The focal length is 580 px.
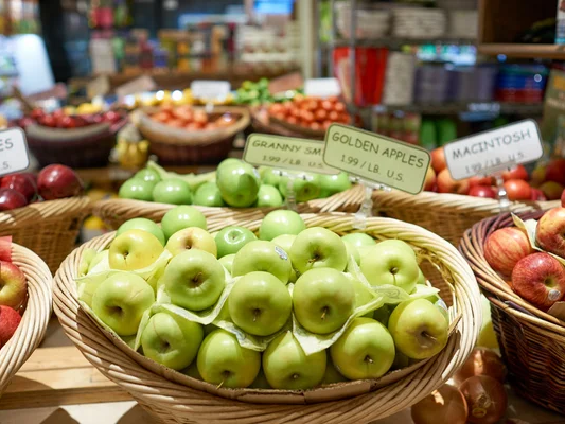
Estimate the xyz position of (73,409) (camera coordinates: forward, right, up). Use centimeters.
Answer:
(125, -45, -43)

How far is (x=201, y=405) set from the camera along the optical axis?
0.88 meters

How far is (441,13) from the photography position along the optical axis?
3753mm

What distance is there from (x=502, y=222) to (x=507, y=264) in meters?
0.22

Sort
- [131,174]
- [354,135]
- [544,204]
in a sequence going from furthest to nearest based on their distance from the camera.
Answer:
1. [131,174]
2. [544,204]
3. [354,135]

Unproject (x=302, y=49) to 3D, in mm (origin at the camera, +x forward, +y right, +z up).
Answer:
(5965, 208, 1684)

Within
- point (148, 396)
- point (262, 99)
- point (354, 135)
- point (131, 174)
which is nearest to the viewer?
point (148, 396)

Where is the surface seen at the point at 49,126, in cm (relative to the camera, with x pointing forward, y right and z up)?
(306, -124, 45)

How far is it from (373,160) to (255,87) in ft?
10.4

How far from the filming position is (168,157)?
313 cm

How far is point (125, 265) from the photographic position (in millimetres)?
1086

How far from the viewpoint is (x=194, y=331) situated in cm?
95

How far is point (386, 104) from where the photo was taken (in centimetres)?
377

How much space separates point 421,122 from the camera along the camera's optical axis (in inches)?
157

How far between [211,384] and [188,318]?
0.11m

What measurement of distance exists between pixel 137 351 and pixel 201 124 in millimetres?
2467

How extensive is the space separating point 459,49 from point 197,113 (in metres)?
2.80

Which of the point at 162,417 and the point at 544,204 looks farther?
the point at 544,204

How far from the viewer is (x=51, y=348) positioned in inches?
58.4

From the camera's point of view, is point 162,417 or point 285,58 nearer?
point 162,417

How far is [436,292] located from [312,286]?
0.86ft

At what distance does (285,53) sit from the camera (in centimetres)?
591

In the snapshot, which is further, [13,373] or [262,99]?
[262,99]
